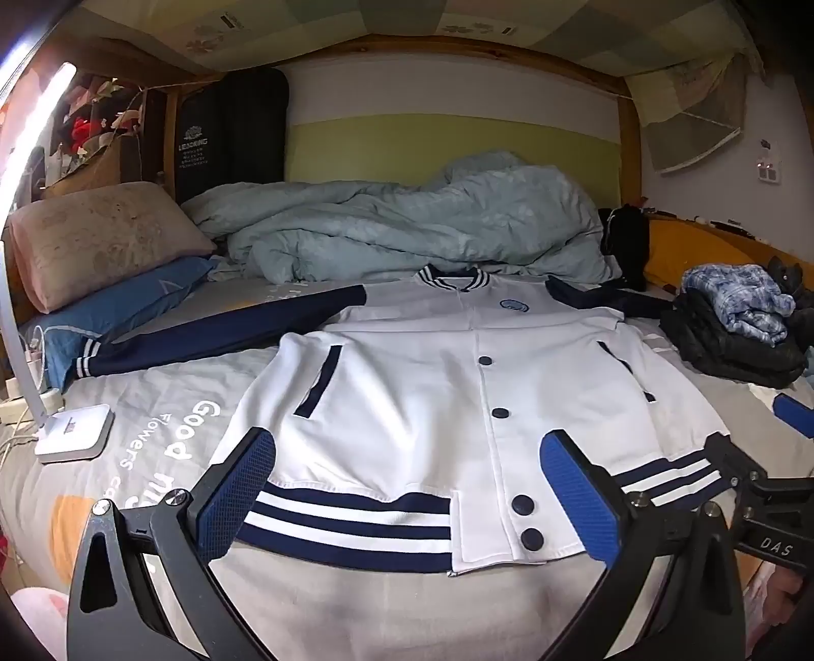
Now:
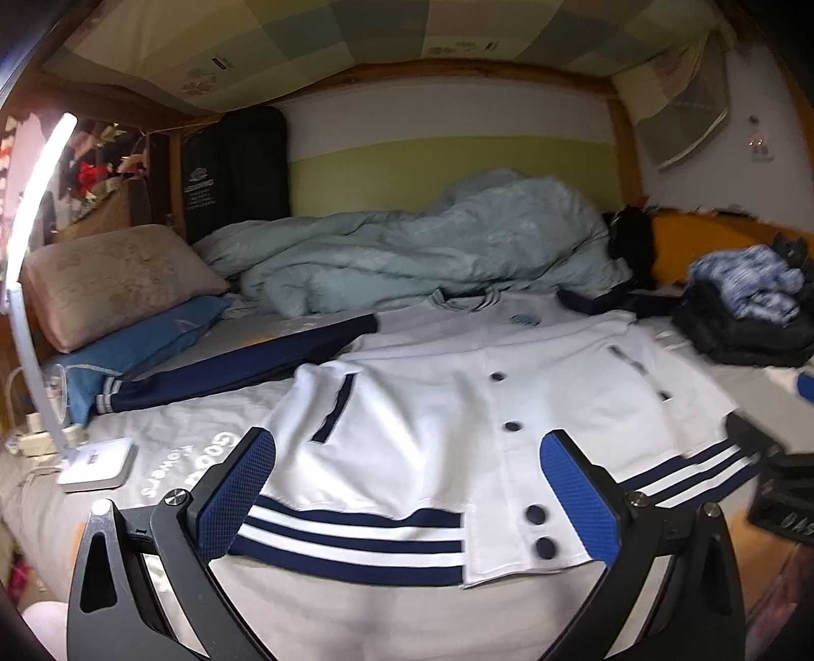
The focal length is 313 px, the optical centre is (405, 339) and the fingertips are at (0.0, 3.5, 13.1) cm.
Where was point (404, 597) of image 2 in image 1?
[391, 583]
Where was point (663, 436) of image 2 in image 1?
[649, 437]
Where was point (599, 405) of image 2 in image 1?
[588, 400]
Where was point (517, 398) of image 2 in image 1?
[507, 385]
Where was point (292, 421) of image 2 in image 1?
[276, 393]
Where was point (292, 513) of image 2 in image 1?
[276, 492]
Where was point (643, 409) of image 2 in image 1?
[630, 408]
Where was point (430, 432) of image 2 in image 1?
[419, 414]
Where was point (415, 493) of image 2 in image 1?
[403, 476]
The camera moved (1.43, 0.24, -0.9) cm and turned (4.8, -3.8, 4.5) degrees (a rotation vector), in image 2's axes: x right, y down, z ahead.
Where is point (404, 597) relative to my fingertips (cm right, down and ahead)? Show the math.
In image 1: (391, 583)
Lens distortion: too large to triangulate
Depth: about 14.8 cm
Right of the camera: about -0.1 cm
Down from the camera: about 16.3 cm
From the fingertips = (right, down, depth) - fingertips = (-0.1, 16.3, 14.8) - (0.0, 3.5, 13.1) = (-0.1, 12.8, 1.7) cm
Would the fingertips close on that exact spot? no
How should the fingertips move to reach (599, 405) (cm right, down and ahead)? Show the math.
In image 1: (588, 400)
Lens distortion: too large to triangulate
Depth: about 28.2 cm
Right of the camera: about 20.7 cm
Down from the camera: about 7.0 cm
From the fingertips = (right, down, depth) - fingertips = (20.7, 7.0, 28.2) - (0.0, 3.5, 13.1) = (20.7, 3.5, 15.1) cm
Would the fingertips close on that exact spot? no
